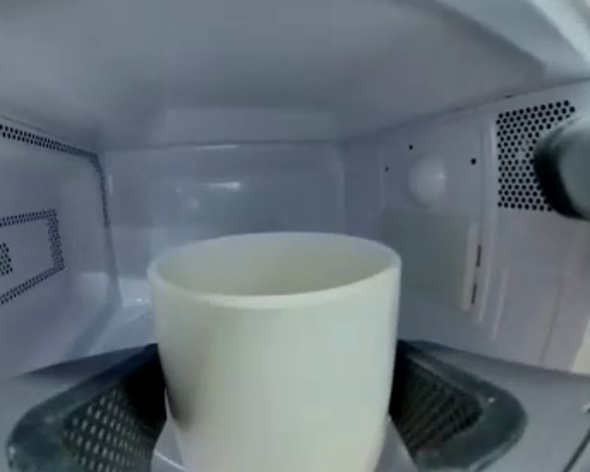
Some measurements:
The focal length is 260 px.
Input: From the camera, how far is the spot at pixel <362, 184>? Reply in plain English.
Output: The depth of the spot at pixel <362, 184> is 28.6 cm.
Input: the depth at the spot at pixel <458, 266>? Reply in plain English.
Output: Relative to the camera, the spot at pixel <458, 266> sits at a depth of 17.5 cm.
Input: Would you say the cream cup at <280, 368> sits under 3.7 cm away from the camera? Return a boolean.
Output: false
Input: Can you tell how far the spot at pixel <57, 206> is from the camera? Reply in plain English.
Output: Seen from the camera, the spot at pixel <57, 206> lies at a depth of 18.3 cm.
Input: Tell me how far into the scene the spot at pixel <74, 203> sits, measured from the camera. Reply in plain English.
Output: The depth at the spot at pixel <74, 203> is 20.8 cm.
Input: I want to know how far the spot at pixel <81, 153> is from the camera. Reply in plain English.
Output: The camera sees the spot at pixel <81, 153> at a depth of 21.5 cm.
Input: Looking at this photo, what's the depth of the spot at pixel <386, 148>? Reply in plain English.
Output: In camera coordinates, the spot at pixel <386, 148> has a depth of 24.2 cm.
